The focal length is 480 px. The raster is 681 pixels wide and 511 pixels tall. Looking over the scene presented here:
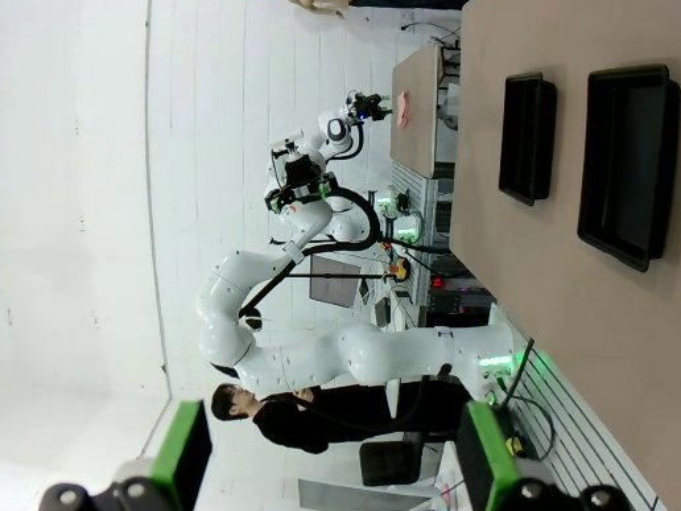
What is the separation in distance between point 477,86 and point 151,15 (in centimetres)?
312.5

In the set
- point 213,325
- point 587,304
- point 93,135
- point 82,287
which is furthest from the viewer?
point 82,287

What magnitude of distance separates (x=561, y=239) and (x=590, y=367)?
18.0 cm

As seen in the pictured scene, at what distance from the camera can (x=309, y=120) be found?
11.205ft

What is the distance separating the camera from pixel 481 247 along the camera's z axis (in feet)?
3.011

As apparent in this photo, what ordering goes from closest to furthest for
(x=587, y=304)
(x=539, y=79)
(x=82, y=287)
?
(x=587, y=304)
(x=539, y=79)
(x=82, y=287)

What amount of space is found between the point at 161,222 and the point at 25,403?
2003mm

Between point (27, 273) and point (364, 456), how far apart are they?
3.072 meters

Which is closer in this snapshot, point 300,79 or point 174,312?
point 300,79

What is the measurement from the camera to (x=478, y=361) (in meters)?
1.013

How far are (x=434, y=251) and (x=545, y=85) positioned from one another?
150.5 centimetres

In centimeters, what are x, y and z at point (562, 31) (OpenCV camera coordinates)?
(30.8, -31.3, 55.1)

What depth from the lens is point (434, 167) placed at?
198.1cm

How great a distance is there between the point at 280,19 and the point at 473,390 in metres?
3.085

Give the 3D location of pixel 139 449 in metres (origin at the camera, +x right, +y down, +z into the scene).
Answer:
(-1.495, 1.433, 3.075)

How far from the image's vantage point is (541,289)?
25.47 inches

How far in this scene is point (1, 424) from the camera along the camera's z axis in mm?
2911

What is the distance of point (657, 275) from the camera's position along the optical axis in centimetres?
38.6

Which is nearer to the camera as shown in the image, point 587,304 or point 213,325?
point 587,304

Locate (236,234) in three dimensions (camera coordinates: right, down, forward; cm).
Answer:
(-79.2, -16.5, 354.9)

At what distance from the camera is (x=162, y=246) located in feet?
11.516

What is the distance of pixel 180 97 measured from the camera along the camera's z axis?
3.241 metres
